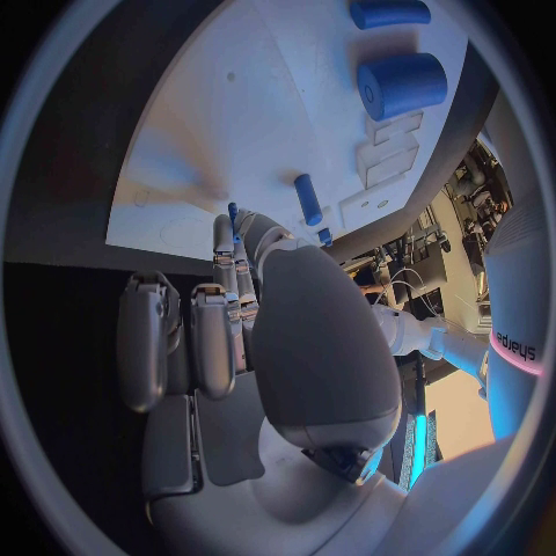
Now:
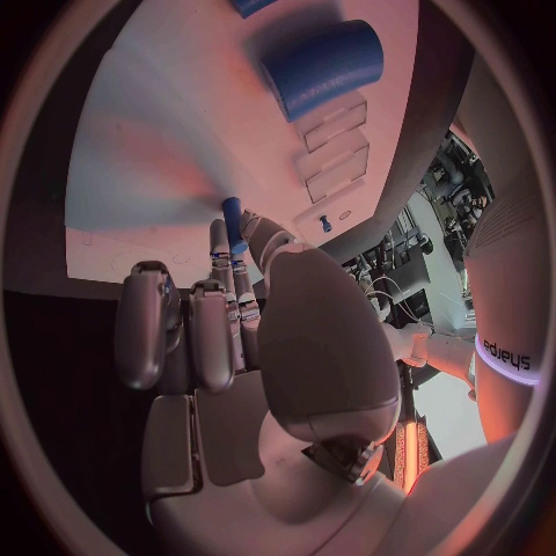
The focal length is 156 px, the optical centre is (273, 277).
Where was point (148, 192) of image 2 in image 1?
[229, 153]
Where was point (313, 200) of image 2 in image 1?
[367, 187]
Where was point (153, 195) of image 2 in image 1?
[233, 157]
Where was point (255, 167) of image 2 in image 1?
[327, 149]
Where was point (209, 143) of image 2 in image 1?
[299, 119]
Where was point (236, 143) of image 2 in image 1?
[320, 125]
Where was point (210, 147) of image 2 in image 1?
[299, 123]
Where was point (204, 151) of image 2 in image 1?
[293, 125]
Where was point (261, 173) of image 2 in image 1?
[330, 155]
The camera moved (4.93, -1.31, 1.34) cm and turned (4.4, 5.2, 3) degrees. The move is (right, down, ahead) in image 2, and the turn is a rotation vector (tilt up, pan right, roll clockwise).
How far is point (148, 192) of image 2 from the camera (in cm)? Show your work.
In image 1: (229, 153)
Lens distortion: too large to triangulate
Depth: about 8.9 cm
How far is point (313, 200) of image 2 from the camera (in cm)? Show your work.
In image 1: (367, 187)
Lens distortion: too large to triangulate
Depth: about 15.4 cm
